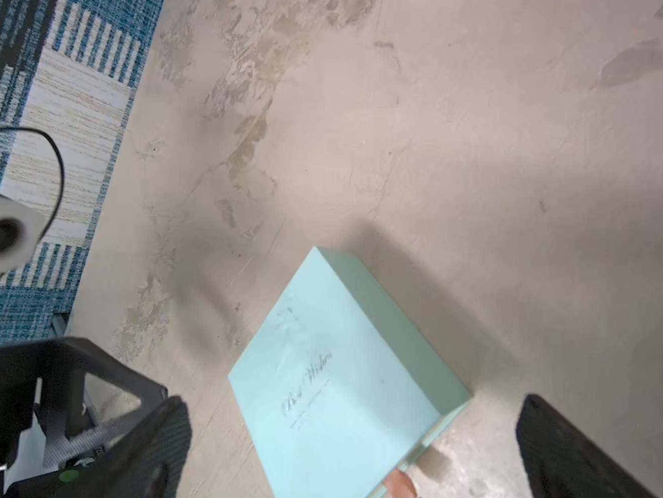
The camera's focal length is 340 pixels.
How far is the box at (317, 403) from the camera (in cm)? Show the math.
Real span: about 9.8 cm
Opposite edges: (262, 463), (403, 312)
Apparent span = sqrt((403 - 262)^2 + (463 - 312)^2) = 207 px
Distance from the camera = focal length * real span / apparent span = 340 * 9.8 / 207 = 16.1 cm
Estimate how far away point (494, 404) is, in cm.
14.4
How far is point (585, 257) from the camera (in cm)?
13.4
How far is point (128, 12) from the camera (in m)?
0.527
